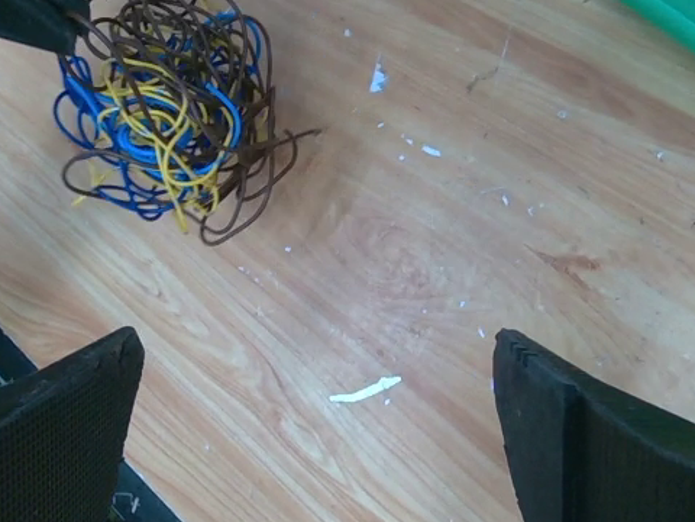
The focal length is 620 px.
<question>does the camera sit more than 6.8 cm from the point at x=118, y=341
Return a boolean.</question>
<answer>True</answer>
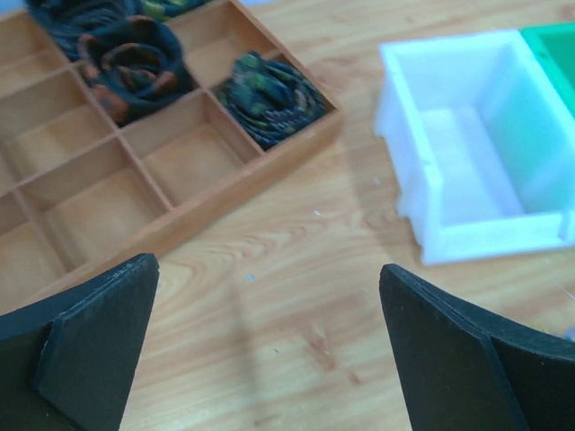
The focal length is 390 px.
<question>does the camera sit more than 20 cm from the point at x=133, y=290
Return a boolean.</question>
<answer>False</answer>
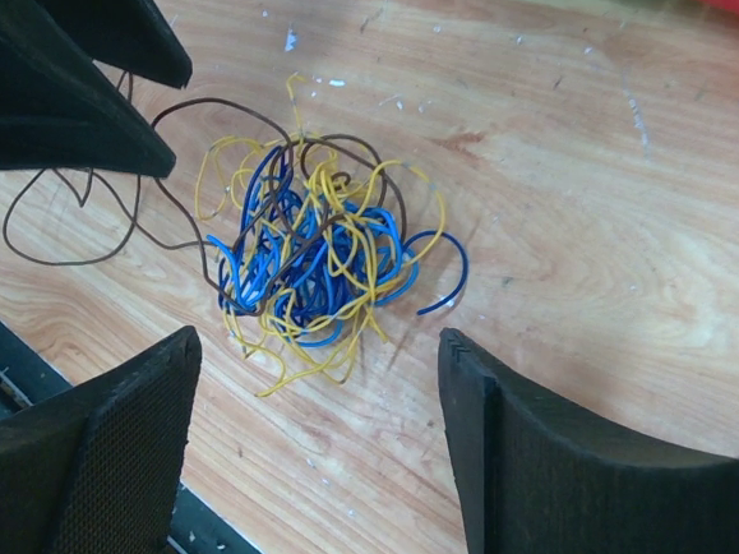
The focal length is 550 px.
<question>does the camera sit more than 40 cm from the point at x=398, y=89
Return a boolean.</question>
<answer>False</answer>
